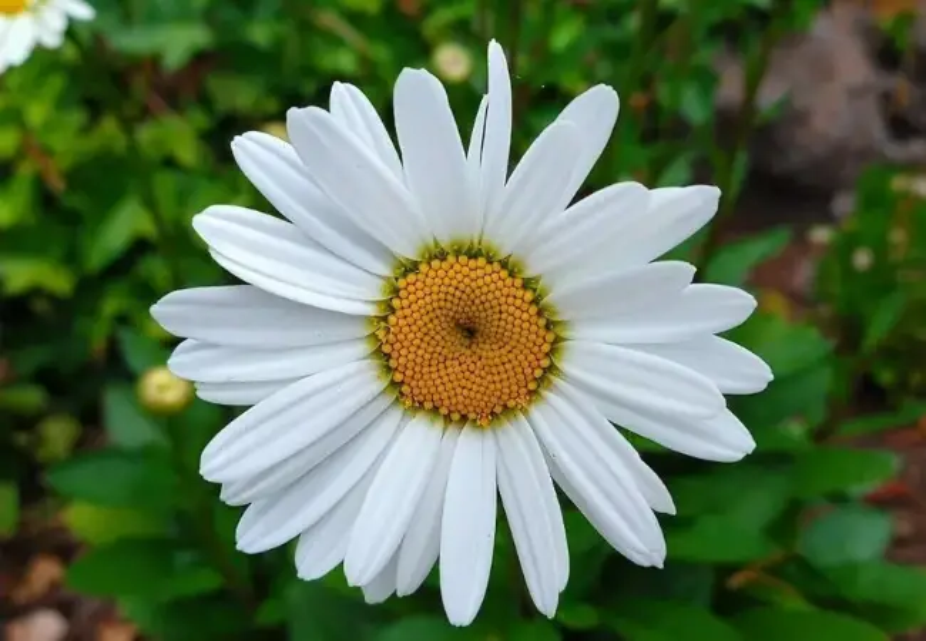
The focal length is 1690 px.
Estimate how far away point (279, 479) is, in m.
0.22
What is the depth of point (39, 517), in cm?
42.8
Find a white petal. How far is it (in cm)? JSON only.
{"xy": [251, 319], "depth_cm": 21.7}
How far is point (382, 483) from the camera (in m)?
0.22
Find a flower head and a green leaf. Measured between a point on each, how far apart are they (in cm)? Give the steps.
Flower head: pixel (452, 342), depth ≈ 22.6 cm
Green leaf: pixel (141, 571), depth ≈ 32.2 cm
Gap in the image plane ≈ 7.5 cm
Depth gap = 32.2 - 22.6 = 9.6 cm
Total distance = √(gap in the image plane² + depth gap²) = √(7.5² + 9.6²) = 12.2 cm
